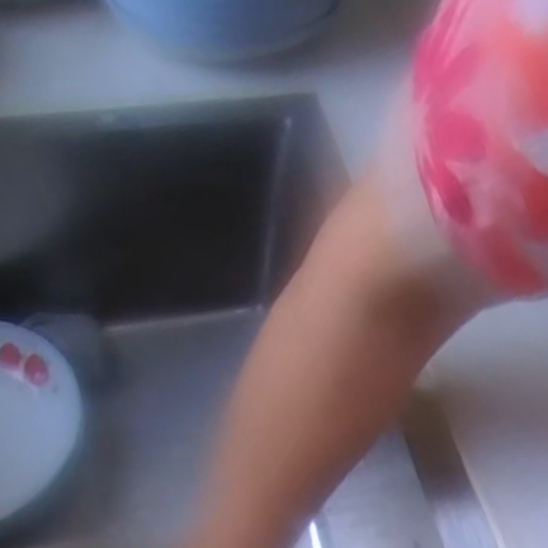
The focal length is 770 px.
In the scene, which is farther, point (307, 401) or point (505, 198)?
point (307, 401)

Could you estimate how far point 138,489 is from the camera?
22.41 inches

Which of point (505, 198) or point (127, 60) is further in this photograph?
point (127, 60)

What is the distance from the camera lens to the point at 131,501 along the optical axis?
1.844ft

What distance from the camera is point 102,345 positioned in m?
0.599

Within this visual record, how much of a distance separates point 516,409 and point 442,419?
3.6cm

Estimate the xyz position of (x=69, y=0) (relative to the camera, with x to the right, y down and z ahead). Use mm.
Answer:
(-153, -203, 579)

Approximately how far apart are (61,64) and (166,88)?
79 millimetres

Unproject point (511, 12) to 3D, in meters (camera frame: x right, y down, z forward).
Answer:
(0.062, -0.068, 0.212)

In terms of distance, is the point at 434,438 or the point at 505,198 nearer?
the point at 505,198

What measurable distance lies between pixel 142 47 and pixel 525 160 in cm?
40.2

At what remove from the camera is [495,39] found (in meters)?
0.217

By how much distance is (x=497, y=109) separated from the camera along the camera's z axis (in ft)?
0.727

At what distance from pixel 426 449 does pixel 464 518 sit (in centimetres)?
3.7

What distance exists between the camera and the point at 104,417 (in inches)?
22.46

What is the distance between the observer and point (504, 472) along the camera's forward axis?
360 mm

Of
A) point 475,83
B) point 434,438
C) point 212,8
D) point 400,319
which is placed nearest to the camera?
point 475,83

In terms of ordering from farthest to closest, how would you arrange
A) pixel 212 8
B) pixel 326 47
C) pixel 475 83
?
pixel 326 47 → pixel 212 8 → pixel 475 83

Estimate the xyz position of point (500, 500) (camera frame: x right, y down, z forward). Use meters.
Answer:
(0.103, 0.104, 0.351)

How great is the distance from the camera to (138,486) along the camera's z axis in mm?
571

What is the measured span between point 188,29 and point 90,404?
0.919ft

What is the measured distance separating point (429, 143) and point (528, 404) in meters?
0.185

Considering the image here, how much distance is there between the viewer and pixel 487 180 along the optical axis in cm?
22.9
